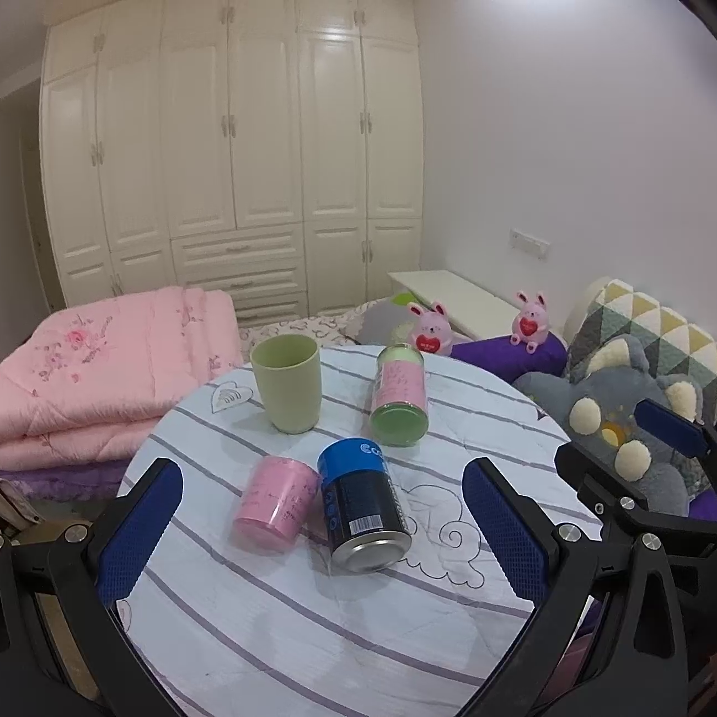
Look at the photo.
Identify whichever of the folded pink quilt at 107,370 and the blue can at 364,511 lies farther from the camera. the folded pink quilt
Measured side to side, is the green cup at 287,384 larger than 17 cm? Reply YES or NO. NO
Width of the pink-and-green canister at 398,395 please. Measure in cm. 6.1 cm
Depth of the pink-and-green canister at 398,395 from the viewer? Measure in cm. 35.8 cm
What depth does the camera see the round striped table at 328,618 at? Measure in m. 0.208 m
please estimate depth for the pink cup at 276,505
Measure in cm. 25.4 cm
